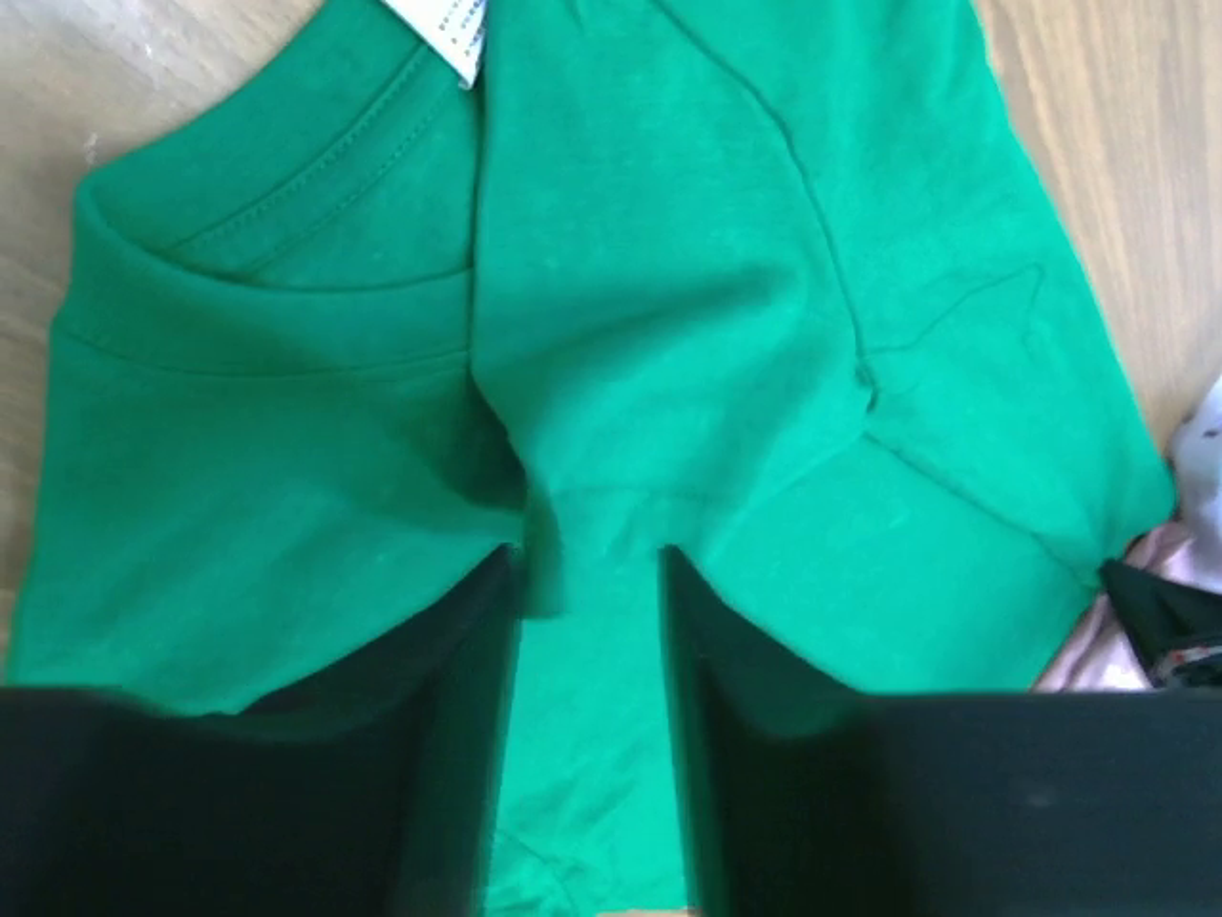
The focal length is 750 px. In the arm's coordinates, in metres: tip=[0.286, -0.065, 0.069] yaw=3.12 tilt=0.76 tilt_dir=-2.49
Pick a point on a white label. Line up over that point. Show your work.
White label: pixel (464, 39)
Where the gripper would land: (462, 456)
Offset right in the picture ~ 0.009 m
Offset up in the picture ~ 0.093 m
Picture right, in the arm's axes = (cos(yaw), sin(yaw)) = (cos(3.12), sin(3.12)) = (-1.000, 0.022)
Picture up, in the arm's axes = (-sin(yaw), cos(yaw)) = (-0.022, -1.000)
Move = offset right * picture right + offset up * picture up = 0.009 * (-1.000, 0.022) + 0.093 * (-0.022, -1.000) = (-0.011, -0.093) m
Target = tip + move = (0.286, -0.065) + (-0.011, -0.093) = (0.275, -0.158) m
Length of the move = sqrt((-0.011)**2 + (-0.093)**2) = 0.094 m
Lined up before moving (within 0.02 m)? 0.094 >= 0.02, so no
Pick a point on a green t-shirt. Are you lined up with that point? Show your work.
Green t-shirt: pixel (722, 285)
Where the gripper would land: (462, 456)
Offset right in the picture ~ 0.086 m
Offset up in the picture ~ 0.033 m
Picture right, in the arm's axes = (cos(yaw), sin(yaw)) = (cos(3.12), sin(3.12)) = (-1.000, 0.022)
Picture up, in the arm's axes = (-sin(yaw), cos(yaw)) = (-0.022, -1.000)
Move = offset right * picture right + offset up * picture up = 0.086 * (-1.000, 0.022) + 0.033 * (-0.022, -1.000) = (-0.087, -0.031) m
Target = tip + move = (0.286, -0.065) + (-0.087, -0.031) = (0.199, -0.096) m
Length of the move = sqrt((-0.087)**2 + (-0.031)**2) = 0.092 m
Lined up (within 0.02 m)? 0.092 >= 0.02, so no
